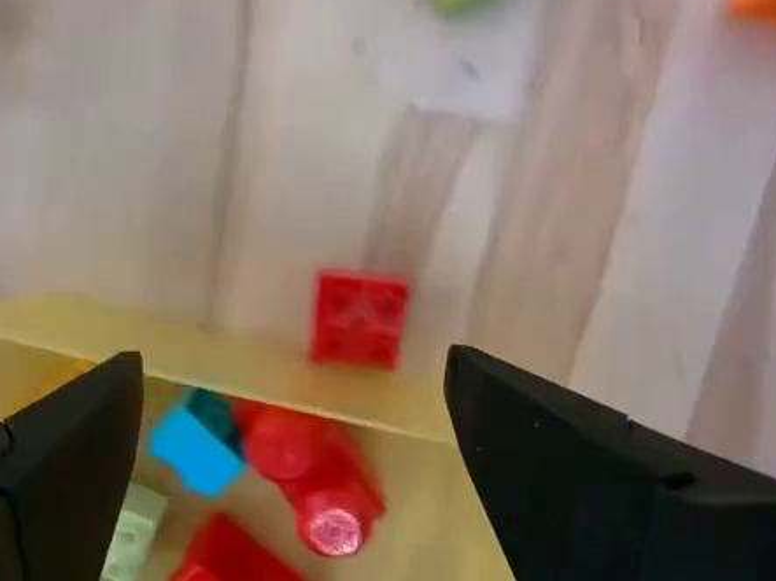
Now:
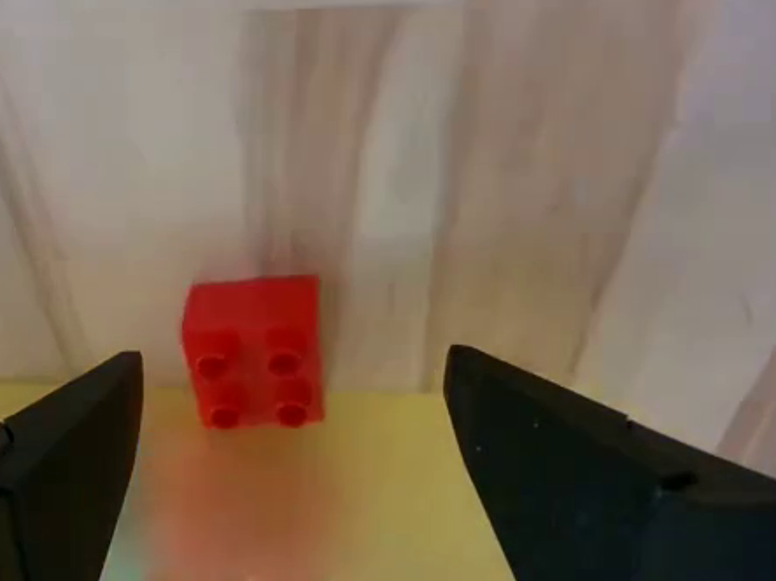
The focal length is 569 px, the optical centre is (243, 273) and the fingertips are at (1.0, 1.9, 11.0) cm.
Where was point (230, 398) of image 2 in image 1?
[338, 331]
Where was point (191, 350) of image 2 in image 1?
[315, 301]
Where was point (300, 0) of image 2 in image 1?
[432, 102]
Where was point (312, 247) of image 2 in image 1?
[403, 254]
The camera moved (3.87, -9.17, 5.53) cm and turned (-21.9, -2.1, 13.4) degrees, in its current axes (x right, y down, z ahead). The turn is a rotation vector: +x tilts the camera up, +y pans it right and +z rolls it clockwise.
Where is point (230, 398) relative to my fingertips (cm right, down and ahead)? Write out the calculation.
Match in image 1: (338, 331)
Lens distortion: small
With the camera's turn undone = (338, 331) rotated by (21.9, 2.1, -13.4) degrees = (349, 83)
Parallax in y = 83 - 398 = -315 px
Pixels from centre = 83 - 273 = -190 px
Depth = (focal length × move down - pixels from centre × move ahead) / parallax = (569 × (-9.17) - (-190) × 5.53) / (-315) = (-5217.73 - (-1050.7)) / (-315) = -4167.03 / (-315) = 13.2 cm
Right of the camera = (x - centre x) × depth / focal length = (230 - 243) × 13.2 / 569 = -0.3 cm
Down from the camera = (y - centre y) × depth / focal length = (398 - 273) × 13.2 / 569 = 2.9 cm
From the fingertips = (right, down, depth) - fingertips = (-0.3, 2.9, 13.2) - (1.0, 1.9, 11.0) = (-1.3, 1.0, 2.2) cm
Would the fingertips close on that exact spot? no
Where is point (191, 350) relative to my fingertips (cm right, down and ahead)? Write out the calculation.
Match in image 1: (315, 301)
Lens distortion: small
With the camera's turn undone = (315, 301) rotated by (21.9, 2.1, -13.4) degrees = (320, 56)
Parallax in y = 56 - 350 = -294 px
Pixels from centre = 56 - 273 = -217 px
Depth = (focal length × move down - pixels from centre × move ahead) / parallax = (569 × (-9.17) - (-217) × 5.53) / (-294) = (-5217.73 - (-1200.01)) / (-294) = -4017.72 / (-294) = 13.7 cm
Right of the camera = (x - centre x) × depth / focal length = (191 - 243) × 13.7 / 569 = -1.3 cm
Down from the camera = (y - centre y) × depth / focal length = (350 - 273) × 13.7 / 569 = 1.9 cm
From the fingertips = (right, down, depth) - fingertips = (-1.3, 1.9, 13.7) - (1.0, 1.9, 11.0) = (-2.3, 0.0, 2.7) cm
Would the fingertips close on that exact spot? no
